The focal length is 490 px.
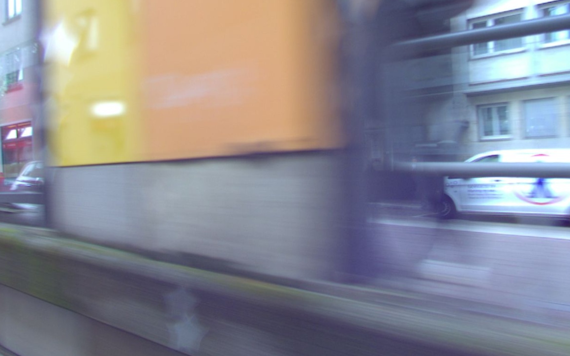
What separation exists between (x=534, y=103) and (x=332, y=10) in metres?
0.73

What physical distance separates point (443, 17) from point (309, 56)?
0.51 m

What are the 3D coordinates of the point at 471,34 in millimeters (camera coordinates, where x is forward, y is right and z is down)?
(1647, 608, -460)

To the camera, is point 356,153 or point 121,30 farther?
point 121,30

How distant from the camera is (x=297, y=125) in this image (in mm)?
1826

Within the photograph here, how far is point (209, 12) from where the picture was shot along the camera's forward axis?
77.0 inches

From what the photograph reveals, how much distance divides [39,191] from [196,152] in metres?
1.92

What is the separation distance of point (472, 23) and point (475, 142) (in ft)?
1.23

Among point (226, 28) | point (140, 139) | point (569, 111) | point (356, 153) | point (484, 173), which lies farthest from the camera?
point (140, 139)

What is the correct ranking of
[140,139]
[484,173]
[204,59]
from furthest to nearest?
[140,139] → [204,59] → [484,173]

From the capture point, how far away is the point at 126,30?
2.57 metres

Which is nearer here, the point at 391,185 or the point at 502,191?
the point at 502,191

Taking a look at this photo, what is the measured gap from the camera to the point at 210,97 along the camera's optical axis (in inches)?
90.1

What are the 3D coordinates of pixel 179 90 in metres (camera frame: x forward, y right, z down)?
(2.10, -0.46, -0.37)

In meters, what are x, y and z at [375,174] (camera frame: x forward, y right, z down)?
(1.73, 0.31, -0.01)

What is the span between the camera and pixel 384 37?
211 cm

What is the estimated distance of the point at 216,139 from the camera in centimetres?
197

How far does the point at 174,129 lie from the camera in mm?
2108

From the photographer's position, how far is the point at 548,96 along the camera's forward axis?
145 centimetres

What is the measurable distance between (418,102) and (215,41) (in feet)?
3.19

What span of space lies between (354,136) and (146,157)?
3.40ft

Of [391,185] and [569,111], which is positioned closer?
[569,111]

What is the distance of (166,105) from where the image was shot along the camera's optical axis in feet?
8.01
